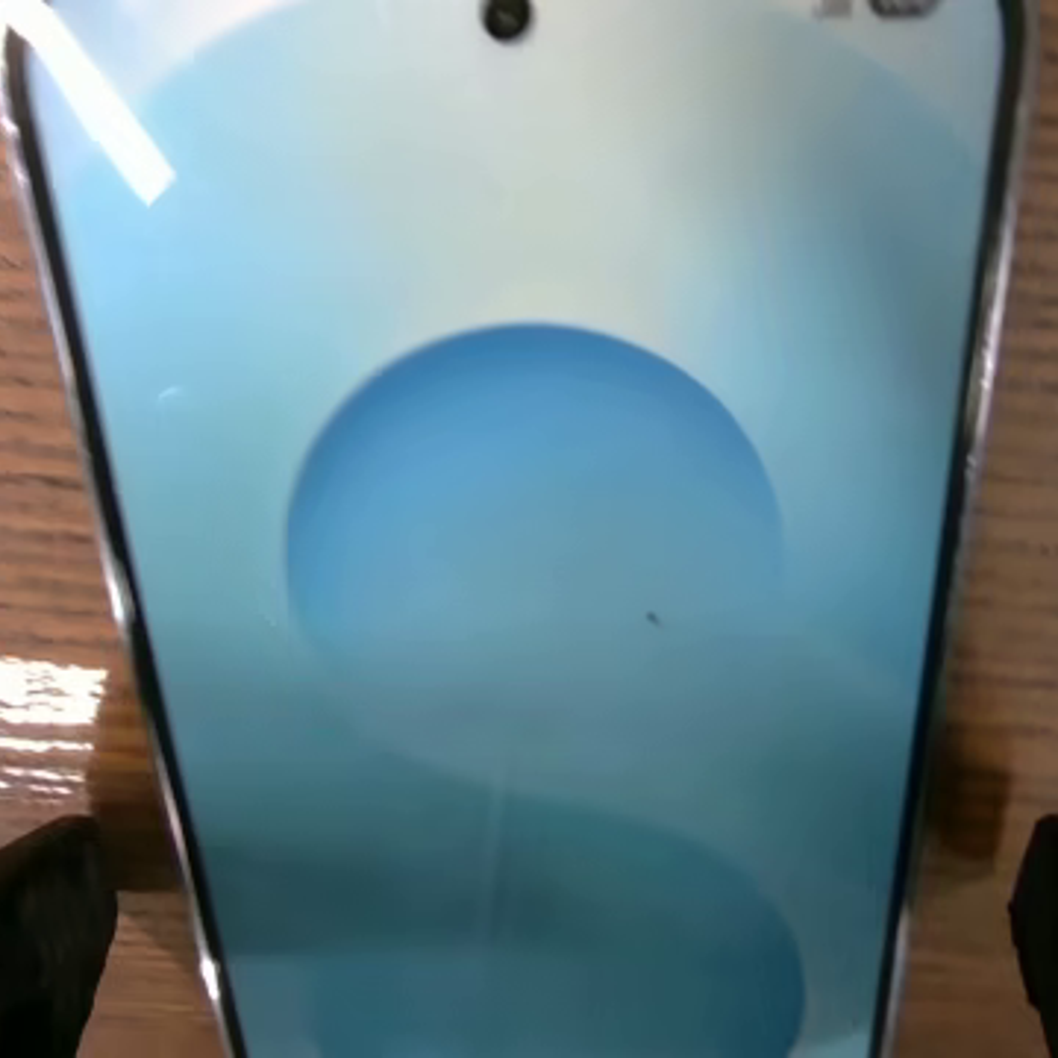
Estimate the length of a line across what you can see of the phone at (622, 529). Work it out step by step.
Actual size: about 7.8 cm
Opposite edges: (104, 529), (959, 529)
Size in pixels = 959 - 104 = 855 px
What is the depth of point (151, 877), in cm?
10.3
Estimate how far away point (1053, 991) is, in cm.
8.9
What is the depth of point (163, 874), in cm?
10.3
